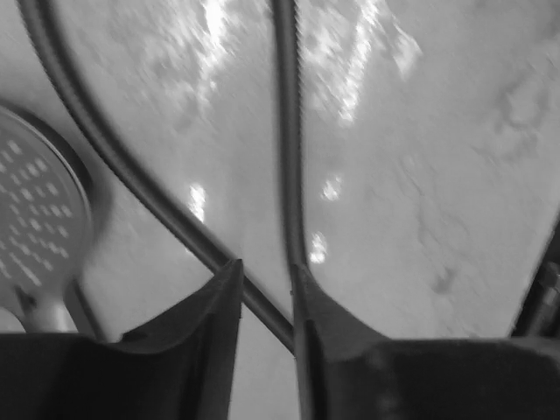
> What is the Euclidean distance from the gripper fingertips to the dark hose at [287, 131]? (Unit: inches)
About 3.3 in
